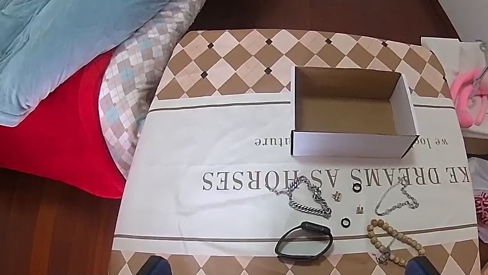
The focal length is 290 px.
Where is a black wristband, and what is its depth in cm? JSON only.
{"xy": [308, 227], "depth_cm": 37.8}
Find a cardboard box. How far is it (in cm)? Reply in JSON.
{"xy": [347, 111], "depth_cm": 45.9}
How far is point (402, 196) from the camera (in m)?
0.403
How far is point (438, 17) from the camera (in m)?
1.249
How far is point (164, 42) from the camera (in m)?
0.554
